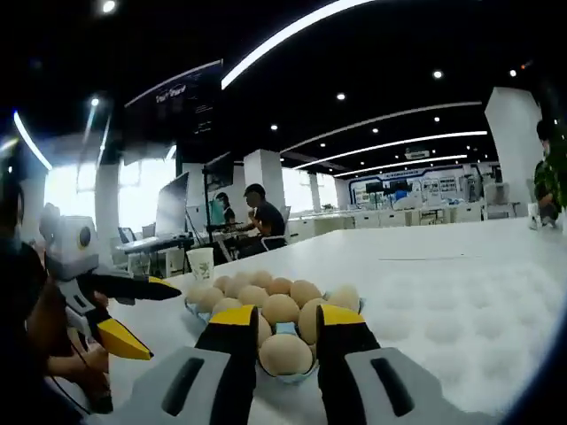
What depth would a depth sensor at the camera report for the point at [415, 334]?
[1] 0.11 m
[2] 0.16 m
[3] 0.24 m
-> [1] 0.11 m
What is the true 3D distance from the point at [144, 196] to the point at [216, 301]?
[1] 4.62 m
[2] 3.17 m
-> [1] 4.62 m
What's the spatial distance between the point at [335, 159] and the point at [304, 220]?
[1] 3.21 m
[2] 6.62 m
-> [1] 3.21 m
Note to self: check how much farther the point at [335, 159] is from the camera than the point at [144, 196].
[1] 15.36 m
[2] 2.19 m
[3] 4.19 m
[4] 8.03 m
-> [2] 2.19 m
